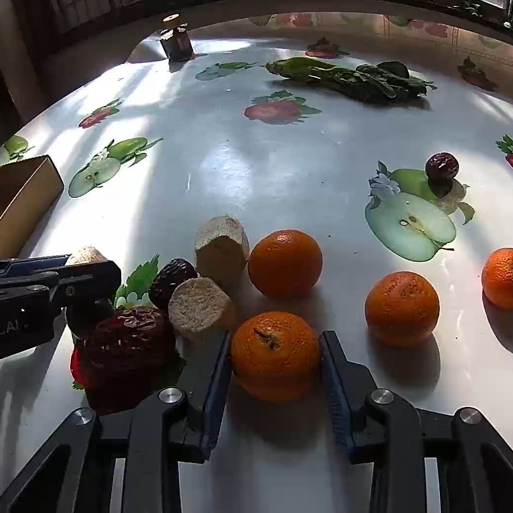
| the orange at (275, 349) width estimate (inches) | 1.3 |
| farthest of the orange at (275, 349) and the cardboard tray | cardboard tray |
